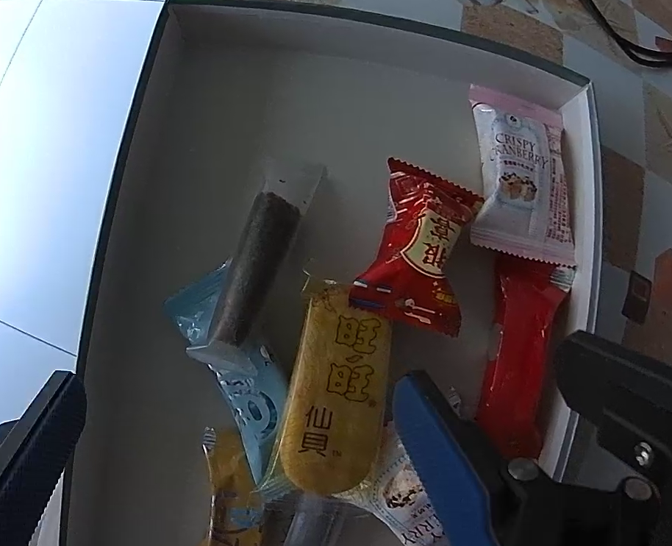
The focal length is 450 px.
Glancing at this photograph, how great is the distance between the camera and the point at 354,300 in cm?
17.4

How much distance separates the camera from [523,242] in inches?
7.76

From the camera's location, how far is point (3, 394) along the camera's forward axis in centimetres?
71.1

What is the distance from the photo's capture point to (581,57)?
0.735 feet

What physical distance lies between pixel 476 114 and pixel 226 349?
16.2 cm

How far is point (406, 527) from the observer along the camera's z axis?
16.6 cm

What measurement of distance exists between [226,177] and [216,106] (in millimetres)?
37

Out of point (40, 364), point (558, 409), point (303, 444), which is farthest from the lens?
point (40, 364)

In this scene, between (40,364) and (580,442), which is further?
(40,364)

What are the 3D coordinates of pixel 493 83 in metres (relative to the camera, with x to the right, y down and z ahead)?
(0.085, -0.094, 0.208)

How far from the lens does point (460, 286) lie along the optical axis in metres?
0.203

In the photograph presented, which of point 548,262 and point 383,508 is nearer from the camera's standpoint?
point 383,508

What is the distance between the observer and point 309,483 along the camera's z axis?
0.154 m

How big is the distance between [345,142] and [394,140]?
0.023m

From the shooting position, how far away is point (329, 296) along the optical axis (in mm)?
174

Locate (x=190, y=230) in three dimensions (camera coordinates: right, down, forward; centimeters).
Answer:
(-6.5, -1.9, 19.3)

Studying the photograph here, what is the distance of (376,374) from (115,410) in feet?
0.389

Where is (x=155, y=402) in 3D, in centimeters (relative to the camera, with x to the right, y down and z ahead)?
(-7.9, 5.9, 18.6)

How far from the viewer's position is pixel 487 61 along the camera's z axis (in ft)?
0.629

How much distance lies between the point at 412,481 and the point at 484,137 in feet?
0.516

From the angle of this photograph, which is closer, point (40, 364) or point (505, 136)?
point (505, 136)

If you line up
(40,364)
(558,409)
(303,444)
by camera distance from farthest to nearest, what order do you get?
(40,364) > (558,409) > (303,444)

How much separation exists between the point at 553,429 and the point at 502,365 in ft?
0.142
